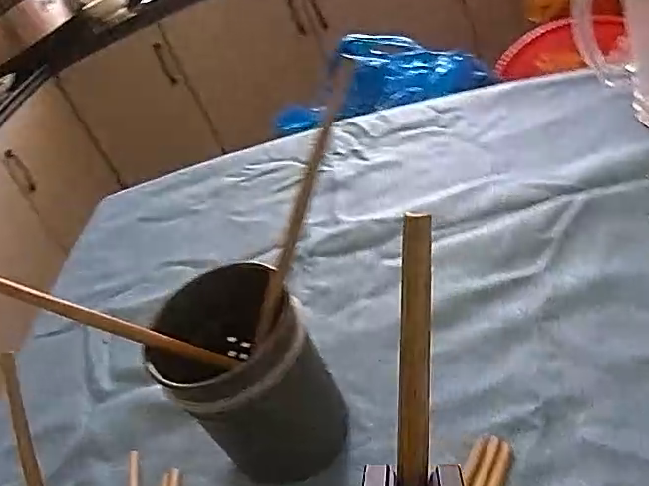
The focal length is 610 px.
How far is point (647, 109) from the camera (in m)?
0.469
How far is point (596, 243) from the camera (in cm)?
39.5
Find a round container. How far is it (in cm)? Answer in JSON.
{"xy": [276, 410], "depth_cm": 29.1}
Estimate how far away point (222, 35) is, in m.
1.361
